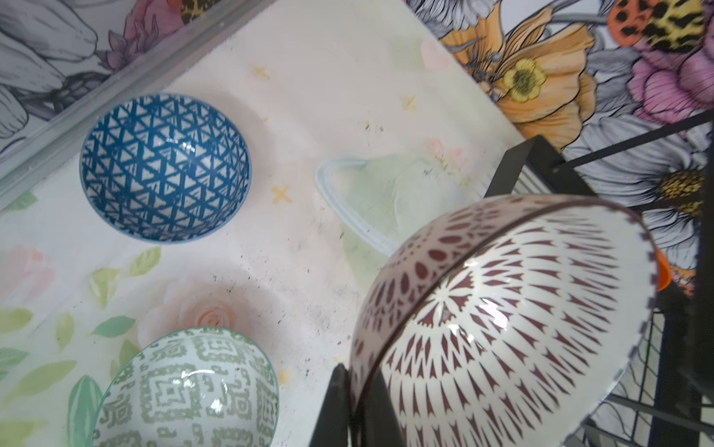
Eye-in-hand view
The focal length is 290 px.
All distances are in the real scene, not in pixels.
how far the spot at pixel column 13, row 423 from the spot at pixel column 625, row 173
29.1 in

If I'm looking through this camera, how far away is the spot at pixel column 242, row 212?
11.8 in

what is distance between the spot at pixel column 648, row 120 and the spot at pixel column 476, row 64
9.4 in

Measure the spot at pixel column 242, row 212 to the spot at pixel column 399, row 299, straight line.
10.2 in

What distance is the spot at pixel column 476, row 64 from the camera at?
18.3 in

Would you say the spot at pixel column 399, row 299 or the spot at pixel column 534, row 81 is farther from the camera?
the spot at pixel column 534, row 81

From this vantage point, how far off is the spot at pixel column 625, row 173?
17.8 in

What's the distance to the spot at pixel column 648, row 120 from the camera position?
15.2 in

